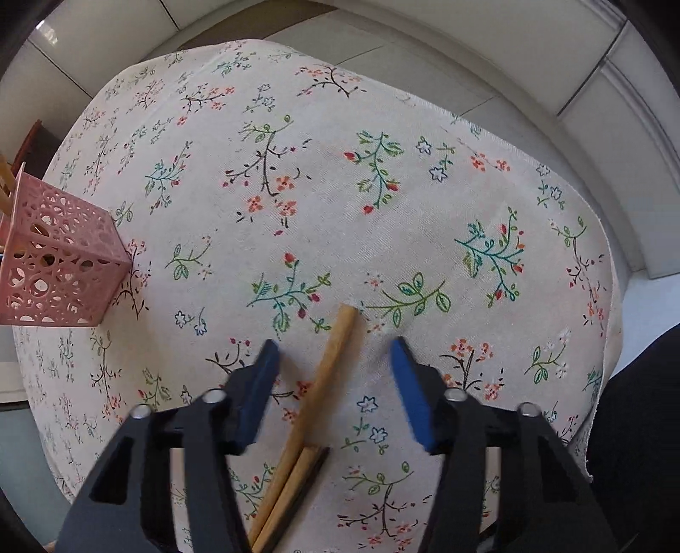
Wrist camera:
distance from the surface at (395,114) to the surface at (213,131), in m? approximately 0.124 m
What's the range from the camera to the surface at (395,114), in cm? approximately 13.7 cm
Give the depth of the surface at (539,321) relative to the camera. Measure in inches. approximately 4.4 in
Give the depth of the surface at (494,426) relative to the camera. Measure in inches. approximately 2.5 in
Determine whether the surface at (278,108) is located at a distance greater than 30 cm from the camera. no
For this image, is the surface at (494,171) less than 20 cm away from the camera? yes
